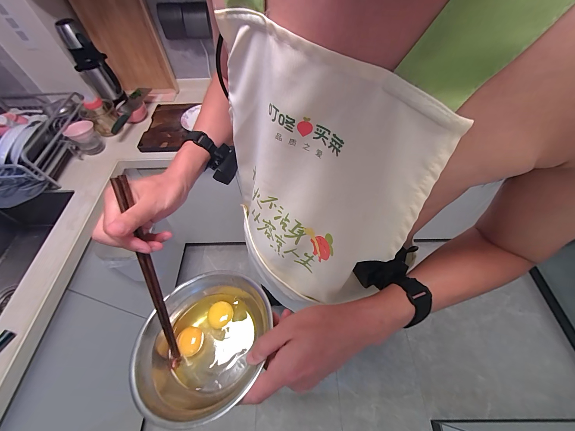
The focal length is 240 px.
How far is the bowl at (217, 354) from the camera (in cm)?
31.0
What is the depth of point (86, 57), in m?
0.857
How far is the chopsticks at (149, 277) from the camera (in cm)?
30.3
